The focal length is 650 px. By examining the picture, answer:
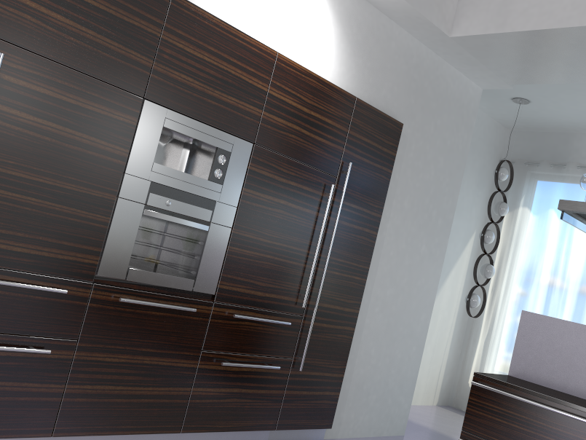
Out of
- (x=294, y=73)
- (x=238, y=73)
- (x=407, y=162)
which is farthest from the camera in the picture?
(x=407, y=162)

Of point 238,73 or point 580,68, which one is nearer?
point 238,73

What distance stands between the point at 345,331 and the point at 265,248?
1.09 metres

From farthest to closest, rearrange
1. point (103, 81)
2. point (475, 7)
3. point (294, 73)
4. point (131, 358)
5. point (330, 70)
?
point (475, 7)
point (330, 70)
point (294, 73)
point (131, 358)
point (103, 81)

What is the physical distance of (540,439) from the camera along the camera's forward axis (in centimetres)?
359

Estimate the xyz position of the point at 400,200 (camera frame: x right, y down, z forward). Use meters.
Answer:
(0.88, -0.16, 5.21)

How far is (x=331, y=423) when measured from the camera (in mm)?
4855

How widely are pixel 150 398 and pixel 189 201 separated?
1.14m

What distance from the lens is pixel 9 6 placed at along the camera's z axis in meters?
2.94

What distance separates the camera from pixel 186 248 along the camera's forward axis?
376 cm

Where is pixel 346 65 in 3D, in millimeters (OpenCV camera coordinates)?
(379, -1096, 4574)

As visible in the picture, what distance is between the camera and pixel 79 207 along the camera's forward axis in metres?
3.28

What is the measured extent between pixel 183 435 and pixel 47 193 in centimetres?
173

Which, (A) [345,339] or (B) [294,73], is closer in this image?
(B) [294,73]

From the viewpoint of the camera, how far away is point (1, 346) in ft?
10.1

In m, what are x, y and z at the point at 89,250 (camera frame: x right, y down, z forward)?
(-1.04, 0.15, 3.35)

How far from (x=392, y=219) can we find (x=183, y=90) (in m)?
2.22

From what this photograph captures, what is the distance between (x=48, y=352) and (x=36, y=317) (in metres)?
0.18

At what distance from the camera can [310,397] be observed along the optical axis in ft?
15.3

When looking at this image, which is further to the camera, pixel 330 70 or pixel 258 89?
pixel 330 70

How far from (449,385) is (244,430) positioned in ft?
13.8

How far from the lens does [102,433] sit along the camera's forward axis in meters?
3.53

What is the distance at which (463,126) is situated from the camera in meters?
5.71
